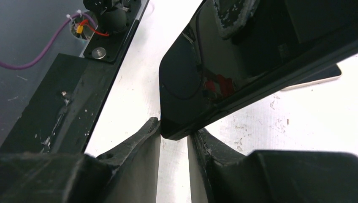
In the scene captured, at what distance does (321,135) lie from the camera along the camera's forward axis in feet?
1.097

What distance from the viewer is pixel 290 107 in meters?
0.356

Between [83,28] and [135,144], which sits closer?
[135,144]

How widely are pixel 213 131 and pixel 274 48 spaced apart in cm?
27.7

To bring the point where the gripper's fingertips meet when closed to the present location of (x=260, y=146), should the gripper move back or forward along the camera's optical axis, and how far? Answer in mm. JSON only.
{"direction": "forward", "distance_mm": 173}

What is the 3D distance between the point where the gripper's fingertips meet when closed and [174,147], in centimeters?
17.8

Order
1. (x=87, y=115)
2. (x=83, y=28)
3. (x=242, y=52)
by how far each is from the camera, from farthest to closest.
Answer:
(x=83, y=28), (x=87, y=115), (x=242, y=52)

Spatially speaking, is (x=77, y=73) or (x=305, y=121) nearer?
(x=305, y=121)

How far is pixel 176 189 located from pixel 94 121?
185 mm

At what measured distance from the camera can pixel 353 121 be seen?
0.349 metres

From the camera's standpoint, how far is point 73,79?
0.360 meters

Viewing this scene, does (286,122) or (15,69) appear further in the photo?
(15,69)

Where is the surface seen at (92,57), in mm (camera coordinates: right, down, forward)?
(-178, -91, 380)

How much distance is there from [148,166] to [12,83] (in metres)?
0.416

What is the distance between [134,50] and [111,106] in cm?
13.6

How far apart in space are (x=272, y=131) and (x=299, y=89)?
0.378ft

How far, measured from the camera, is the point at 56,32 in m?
0.408

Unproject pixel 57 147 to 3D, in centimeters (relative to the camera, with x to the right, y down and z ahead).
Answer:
(-20.2, 7.7, 30.4)

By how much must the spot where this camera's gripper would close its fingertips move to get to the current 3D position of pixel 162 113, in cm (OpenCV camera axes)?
(-0.8, -0.9, -1.5)

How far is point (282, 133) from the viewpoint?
33.4 cm

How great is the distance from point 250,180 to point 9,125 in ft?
1.377

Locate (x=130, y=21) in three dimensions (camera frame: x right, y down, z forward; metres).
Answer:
(-0.110, -0.185, 0.425)

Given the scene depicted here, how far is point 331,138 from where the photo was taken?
33.3 centimetres

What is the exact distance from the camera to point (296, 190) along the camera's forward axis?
1.15 inches

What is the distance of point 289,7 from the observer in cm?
6.3

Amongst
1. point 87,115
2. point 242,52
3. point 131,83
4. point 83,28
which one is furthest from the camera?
point 83,28

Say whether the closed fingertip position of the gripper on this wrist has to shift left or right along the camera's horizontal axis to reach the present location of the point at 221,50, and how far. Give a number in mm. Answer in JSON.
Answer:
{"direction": "right", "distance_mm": 25}
